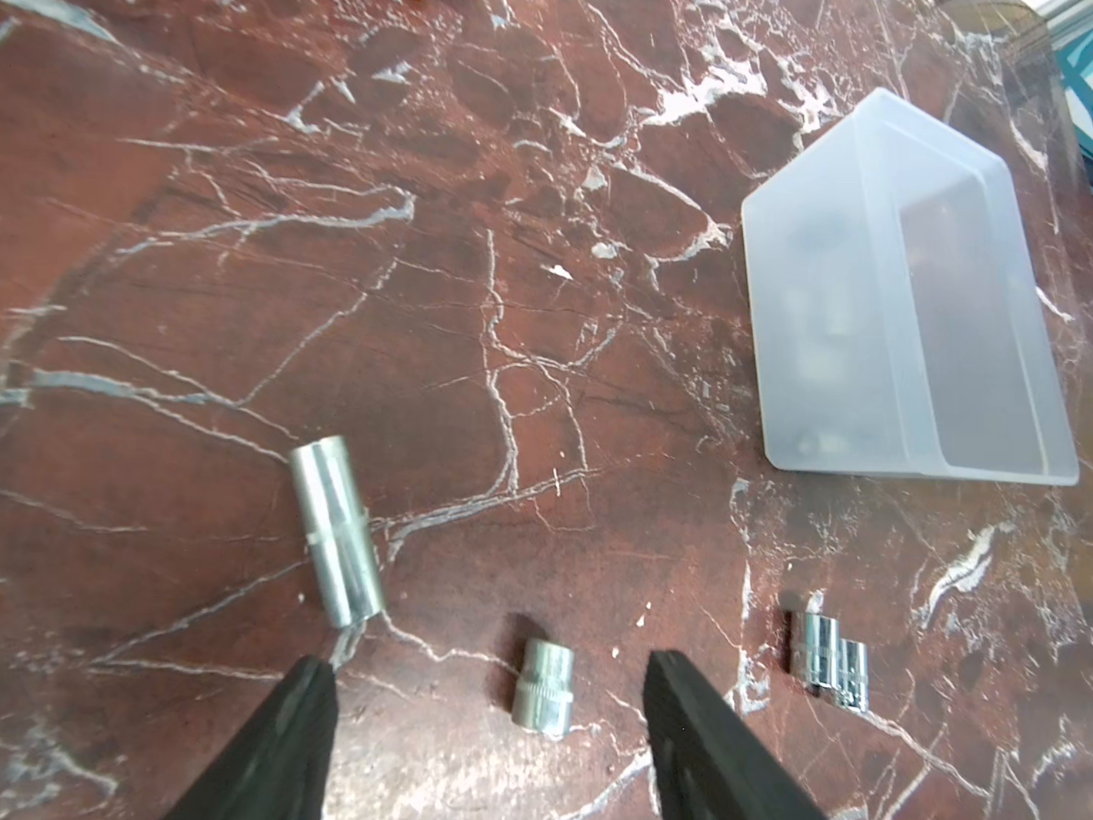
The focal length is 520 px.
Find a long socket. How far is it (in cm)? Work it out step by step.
Location: (334, 533)
Opposite edges: (306, 540), (367, 526)
Size in the image = √((367 - 306)² + (540 - 526)²) = 63 px
Real size ≈ 1.7 cm
Distance = focal length · real size / size in the image = 520 · 1.7 / 63 = 14.0 cm
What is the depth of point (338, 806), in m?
0.142
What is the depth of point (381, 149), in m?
0.188
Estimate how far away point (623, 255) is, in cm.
22.9
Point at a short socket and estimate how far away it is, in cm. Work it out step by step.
Location: (543, 688)
Opposite edges: (515, 684), (572, 692)
Size in the image = √((572 - 515)² + (692 - 684)²) = 58 px
Real size ≈ 1.8 cm
Distance = focal length · real size / size in the image = 520 · 1.8 / 58 = 16.1 cm
